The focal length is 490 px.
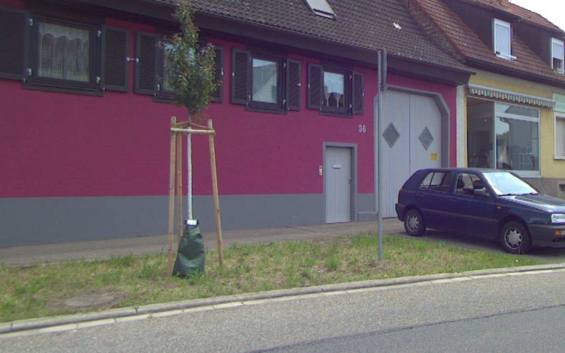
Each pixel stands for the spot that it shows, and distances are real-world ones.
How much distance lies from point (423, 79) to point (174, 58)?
32.6 feet

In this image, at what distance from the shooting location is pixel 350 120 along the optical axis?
42.7ft

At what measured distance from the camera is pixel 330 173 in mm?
12871

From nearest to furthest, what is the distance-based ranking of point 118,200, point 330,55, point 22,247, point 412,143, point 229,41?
point 22,247 → point 118,200 → point 229,41 → point 330,55 → point 412,143

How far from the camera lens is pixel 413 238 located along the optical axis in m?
8.81

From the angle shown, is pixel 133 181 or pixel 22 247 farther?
pixel 133 181

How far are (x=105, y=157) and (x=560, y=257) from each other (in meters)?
8.25

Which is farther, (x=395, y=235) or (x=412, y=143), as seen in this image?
(x=412, y=143)

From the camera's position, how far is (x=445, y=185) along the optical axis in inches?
401

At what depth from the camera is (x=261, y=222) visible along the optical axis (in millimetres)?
11649

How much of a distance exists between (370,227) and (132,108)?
17.5ft

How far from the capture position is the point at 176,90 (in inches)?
264

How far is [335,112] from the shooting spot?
502 inches

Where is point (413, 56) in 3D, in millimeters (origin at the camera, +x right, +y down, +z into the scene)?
(3653, -3225, 13218)

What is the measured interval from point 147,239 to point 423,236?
201 inches

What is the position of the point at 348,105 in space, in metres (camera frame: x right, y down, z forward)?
(1.78, -1.83, 12.98)

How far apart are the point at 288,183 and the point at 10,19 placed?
6285mm

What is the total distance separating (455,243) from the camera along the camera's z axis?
27.7 feet

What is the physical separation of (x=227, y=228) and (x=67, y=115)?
366 cm

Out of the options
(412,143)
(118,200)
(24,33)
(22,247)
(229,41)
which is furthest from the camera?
(412,143)

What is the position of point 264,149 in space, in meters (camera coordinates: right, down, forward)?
(-0.39, -0.62, 11.63)

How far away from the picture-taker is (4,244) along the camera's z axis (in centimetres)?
866

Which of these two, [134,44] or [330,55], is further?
[330,55]
